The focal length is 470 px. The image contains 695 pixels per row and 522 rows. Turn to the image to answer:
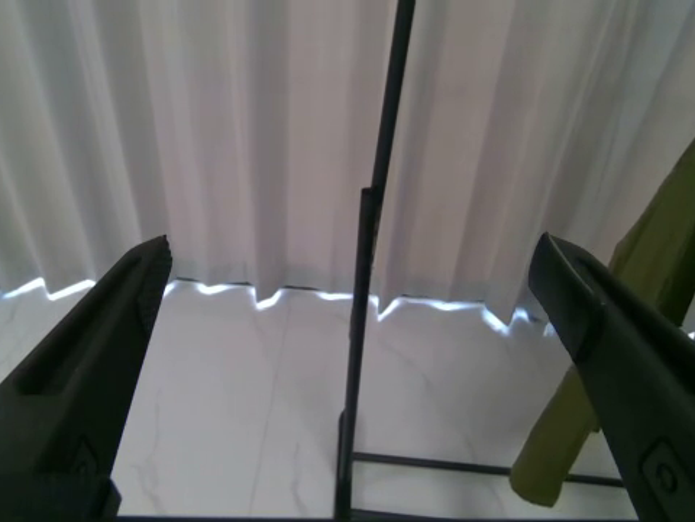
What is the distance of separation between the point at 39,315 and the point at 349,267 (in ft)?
3.46

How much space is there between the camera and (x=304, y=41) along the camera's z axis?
4.078 feet

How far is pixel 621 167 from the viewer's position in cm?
135.4

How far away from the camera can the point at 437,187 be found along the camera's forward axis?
1.48 metres

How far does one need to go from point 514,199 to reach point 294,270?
30.05 inches

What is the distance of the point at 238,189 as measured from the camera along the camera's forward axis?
1.46m

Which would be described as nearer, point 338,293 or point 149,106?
point 149,106

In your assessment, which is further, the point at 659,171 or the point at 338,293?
the point at 338,293

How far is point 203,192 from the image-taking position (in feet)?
4.77

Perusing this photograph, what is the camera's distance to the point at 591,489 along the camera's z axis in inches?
45.05

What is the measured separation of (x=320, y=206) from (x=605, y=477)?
3.470 ft

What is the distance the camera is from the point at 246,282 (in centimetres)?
166.1

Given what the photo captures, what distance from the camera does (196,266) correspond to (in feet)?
5.35

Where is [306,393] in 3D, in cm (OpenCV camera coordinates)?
(-11.8, 37.4, 132.0)

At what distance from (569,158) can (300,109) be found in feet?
2.58

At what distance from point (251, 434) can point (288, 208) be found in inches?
27.99

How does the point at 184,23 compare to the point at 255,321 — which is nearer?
the point at 184,23

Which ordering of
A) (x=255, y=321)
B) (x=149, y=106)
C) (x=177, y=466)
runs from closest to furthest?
(x=177, y=466), (x=149, y=106), (x=255, y=321)

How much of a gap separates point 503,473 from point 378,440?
30.7cm

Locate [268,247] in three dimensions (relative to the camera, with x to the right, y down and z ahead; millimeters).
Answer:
(-264, -45, 1552)

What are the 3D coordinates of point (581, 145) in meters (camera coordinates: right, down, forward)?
(0.651, -0.323, 1.363)

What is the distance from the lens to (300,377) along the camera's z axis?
1367mm

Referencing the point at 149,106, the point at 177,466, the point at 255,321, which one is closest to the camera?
the point at 177,466
